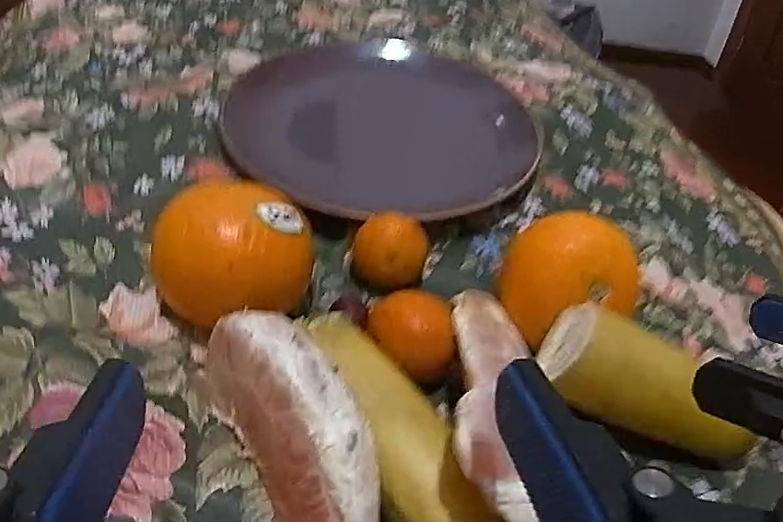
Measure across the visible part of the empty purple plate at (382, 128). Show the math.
Physical size ≈ 19.5 cm
Edge pixels: (219, 125), (540, 134)
Apparent size = √((540 − 219)² + (134 − 125)²) = 321 px
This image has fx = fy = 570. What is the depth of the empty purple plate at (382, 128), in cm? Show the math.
Distance = focal length × physical size ÷ apparent size = 570 × 19.5 ÷ 321 = 34.6 cm
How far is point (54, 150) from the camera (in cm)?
29.7
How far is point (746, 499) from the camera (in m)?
0.168
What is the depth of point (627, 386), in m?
0.172
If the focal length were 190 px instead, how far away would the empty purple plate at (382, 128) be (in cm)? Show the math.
Distance = focal length × physical size ÷ apparent size = 190 × 19.5 ÷ 321 = 11.5 cm
